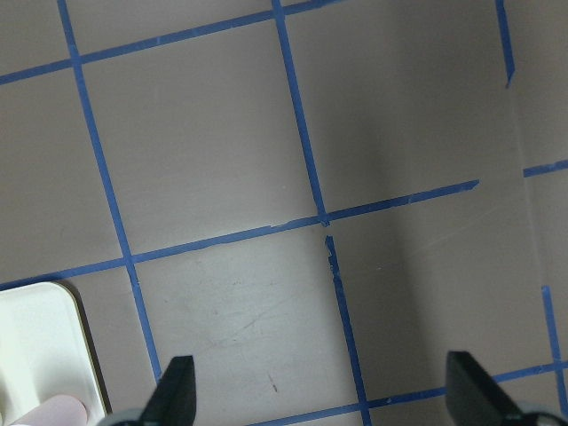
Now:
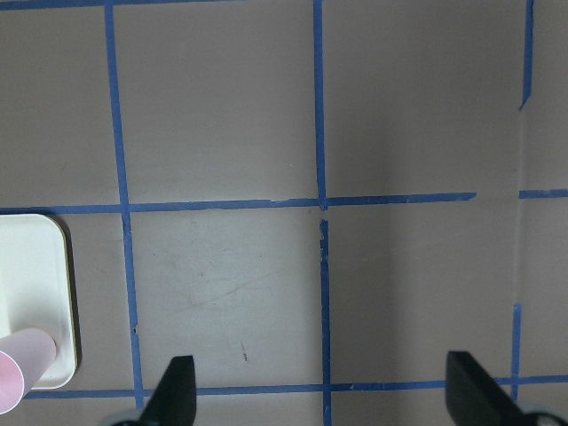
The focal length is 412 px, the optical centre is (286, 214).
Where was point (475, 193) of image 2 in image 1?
[477, 181]
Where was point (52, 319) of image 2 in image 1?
[77, 382]
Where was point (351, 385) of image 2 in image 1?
[388, 399]
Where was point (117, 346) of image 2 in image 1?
[145, 399]
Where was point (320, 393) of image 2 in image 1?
[358, 413]
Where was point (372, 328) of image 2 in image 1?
[398, 337]
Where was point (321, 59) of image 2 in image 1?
[295, 76]
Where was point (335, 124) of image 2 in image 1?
[321, 138]
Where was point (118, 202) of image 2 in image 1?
[121, 256]
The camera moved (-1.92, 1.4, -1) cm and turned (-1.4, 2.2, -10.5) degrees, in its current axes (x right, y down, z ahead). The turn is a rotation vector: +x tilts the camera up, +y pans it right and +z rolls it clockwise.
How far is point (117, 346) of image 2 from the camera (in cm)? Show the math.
In image 1: (145, 399)
Lens distortion: small
Corrected for the turn = (145, 399) rotated by (1.4, -2.2, 10.5) degrees = (98, 360)
Shift in x = 98 - 117 = -19 px
Pixels from centre = 98 - 286 = -188 px
Depth = (focal length × move right - pixels from centre × move ahead) / shift = (412 × (-1.92) - (-188) × (-1)) / (-19) = (-791.04 - 188) / (-19) = -979.04 / (-19) = 51.5 cm
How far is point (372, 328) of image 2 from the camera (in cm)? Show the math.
In image 1: (398, 337)
Lens distortion: small
Corrected for the turn = (398, 337) rotated by (1.4, -2.2, 10.5) degrees = (358, 342)
Shift in x = 358 - 372 = -14 px
Pixels from centre = 358 - 286 = 72 px
Depth = (focal length × move right - pixels from centre × move ahead) / shift = (412 × (-1.92) - 72 × (-1)) / (-14) = (-791.04 - (-72)) / (-14) = -719.04 / (-14) = 51.4 cm
